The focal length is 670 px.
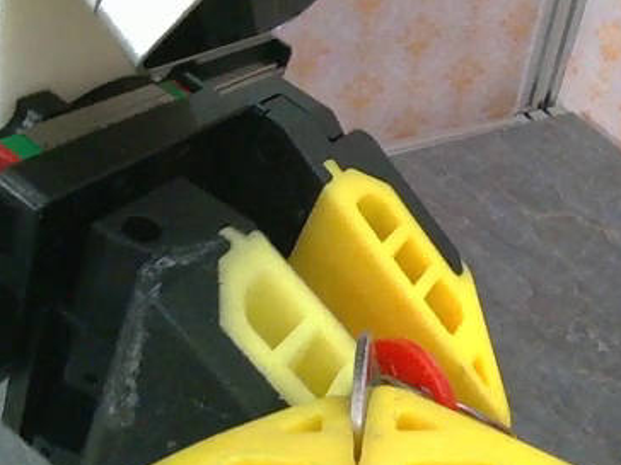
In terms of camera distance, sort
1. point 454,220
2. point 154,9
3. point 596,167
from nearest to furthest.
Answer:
1. point 154,9
2. point 454,220
3. point 596,167

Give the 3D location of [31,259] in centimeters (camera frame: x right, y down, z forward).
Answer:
(-4.0, 0.4, 9.9)

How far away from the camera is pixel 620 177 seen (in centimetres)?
70.4

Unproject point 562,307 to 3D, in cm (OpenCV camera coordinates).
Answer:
(21.8, 6.5, 57.1)

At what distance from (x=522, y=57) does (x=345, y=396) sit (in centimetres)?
81.1

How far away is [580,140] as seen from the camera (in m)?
0.755

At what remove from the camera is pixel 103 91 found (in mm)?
121

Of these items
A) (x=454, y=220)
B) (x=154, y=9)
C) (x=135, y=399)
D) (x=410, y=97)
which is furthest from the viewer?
(x=410, y=97)

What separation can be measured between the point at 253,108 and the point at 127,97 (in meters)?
0.025

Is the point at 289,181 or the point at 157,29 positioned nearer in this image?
the point at 157,29

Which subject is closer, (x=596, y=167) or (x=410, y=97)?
(x=596, y=167)

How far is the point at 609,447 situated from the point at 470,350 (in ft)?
1.353

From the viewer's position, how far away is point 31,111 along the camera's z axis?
108 mm

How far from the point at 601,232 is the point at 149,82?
0.605m

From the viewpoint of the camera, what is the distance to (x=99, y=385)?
0.390 ft

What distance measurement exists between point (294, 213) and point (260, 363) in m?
0.043

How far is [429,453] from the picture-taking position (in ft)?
0.243

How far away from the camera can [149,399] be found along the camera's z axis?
0.324 ft

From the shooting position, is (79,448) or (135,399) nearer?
(135,399)

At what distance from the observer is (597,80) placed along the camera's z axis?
2.534ft

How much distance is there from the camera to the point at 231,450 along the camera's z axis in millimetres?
76

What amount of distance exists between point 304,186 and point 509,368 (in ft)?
1.445

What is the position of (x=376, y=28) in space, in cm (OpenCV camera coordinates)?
(7.2, -22.4, 70.9)
